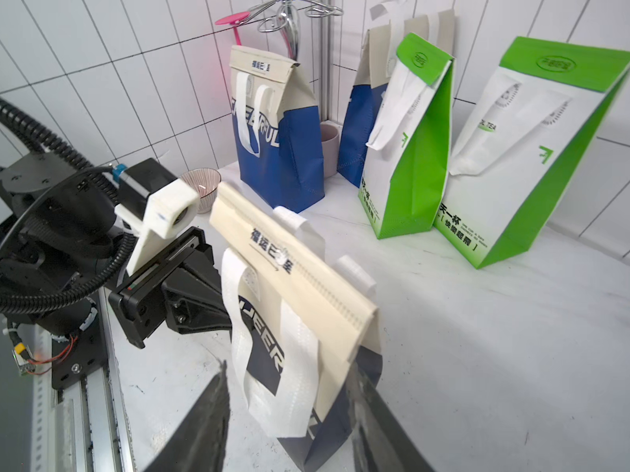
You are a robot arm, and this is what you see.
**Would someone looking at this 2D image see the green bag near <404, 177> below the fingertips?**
no

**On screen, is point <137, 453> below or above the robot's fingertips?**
below

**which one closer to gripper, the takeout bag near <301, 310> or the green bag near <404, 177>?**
takeout bag

